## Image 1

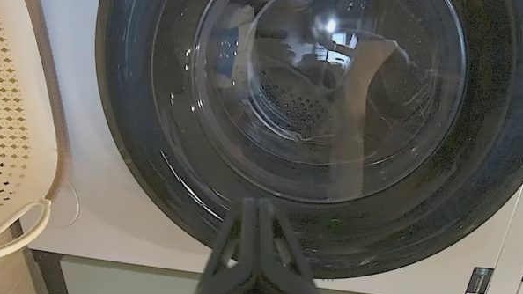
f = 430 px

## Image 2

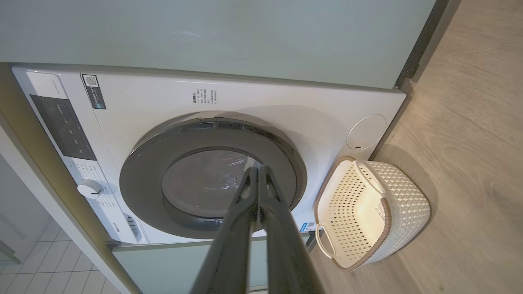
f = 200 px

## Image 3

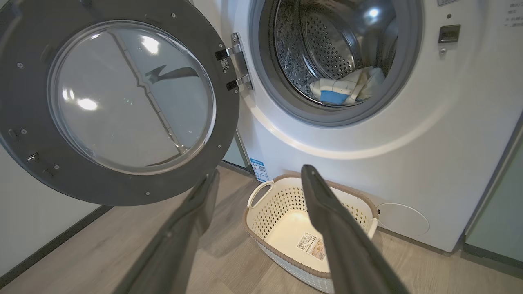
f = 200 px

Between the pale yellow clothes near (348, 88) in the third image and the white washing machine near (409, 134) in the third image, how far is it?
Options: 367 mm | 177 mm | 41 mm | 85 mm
177 mm

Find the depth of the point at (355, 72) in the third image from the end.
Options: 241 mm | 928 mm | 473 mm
473 mm

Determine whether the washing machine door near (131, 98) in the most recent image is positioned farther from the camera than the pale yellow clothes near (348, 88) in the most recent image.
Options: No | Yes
No

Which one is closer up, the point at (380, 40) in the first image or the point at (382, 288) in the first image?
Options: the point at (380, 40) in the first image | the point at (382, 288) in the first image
the point at (380, 40) in the first image

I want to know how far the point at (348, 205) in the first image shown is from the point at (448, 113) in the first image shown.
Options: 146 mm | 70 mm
146 mm

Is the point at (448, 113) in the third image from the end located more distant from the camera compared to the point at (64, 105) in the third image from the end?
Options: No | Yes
No

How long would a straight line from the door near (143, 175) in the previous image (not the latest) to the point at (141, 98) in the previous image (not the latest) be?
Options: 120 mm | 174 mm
174 mm

